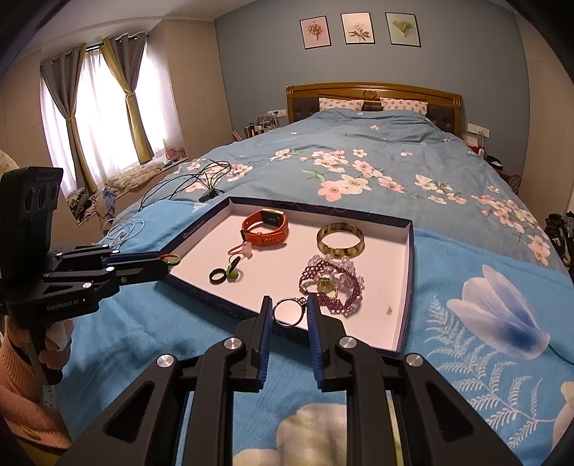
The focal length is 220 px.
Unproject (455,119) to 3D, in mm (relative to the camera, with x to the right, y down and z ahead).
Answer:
(1515, -1169, 1292)

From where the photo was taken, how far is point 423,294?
0.197m

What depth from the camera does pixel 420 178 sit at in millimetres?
674

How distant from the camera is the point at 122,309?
0.734 ft

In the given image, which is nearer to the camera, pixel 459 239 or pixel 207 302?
pixel 207 302

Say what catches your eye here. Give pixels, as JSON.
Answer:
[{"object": "silver ring", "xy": [287, 311]}]

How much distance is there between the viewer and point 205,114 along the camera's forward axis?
219.4cm

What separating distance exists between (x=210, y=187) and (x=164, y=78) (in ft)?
6.978

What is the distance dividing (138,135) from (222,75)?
4.407 ft

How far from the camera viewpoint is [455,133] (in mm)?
1364

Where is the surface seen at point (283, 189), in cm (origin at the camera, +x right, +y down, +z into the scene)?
(-1.2, -15.3, 55.4)

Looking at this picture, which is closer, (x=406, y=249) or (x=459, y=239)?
(x=406, y=249)

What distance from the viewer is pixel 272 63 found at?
1845 millimetres

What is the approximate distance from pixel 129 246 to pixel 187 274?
19.3cm

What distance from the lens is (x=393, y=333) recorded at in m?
0.170

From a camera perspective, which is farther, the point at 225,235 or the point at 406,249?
the point at 225,235

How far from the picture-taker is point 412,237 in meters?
0.231

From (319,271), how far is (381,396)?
18.2 centimetres
